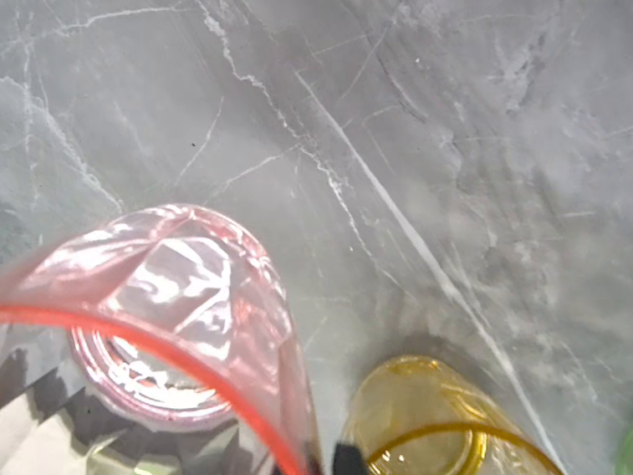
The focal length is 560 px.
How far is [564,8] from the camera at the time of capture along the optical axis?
0.821 feet

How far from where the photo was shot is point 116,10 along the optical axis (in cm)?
25.2

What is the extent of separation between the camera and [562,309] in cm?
26.8

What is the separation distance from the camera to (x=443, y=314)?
269 millimetres

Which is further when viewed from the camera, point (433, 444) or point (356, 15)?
point (433, 444)

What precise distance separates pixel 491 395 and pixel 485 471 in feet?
0.107

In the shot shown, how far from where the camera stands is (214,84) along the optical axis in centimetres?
25.6

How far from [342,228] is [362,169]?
2.7 cm

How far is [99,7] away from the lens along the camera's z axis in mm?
252

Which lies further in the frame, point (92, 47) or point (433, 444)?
point (433, 444)

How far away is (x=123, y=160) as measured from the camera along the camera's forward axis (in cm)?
26.1

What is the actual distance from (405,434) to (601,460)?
14.7 cm

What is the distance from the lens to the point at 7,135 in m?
0.260

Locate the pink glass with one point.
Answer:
(12, 452)

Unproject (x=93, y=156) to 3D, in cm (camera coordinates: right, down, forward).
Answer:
(-10.4, -3.7, 26.1)

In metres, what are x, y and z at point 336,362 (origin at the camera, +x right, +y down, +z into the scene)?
(0.010, 0.052, 0.272)

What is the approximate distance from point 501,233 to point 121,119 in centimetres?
18.3
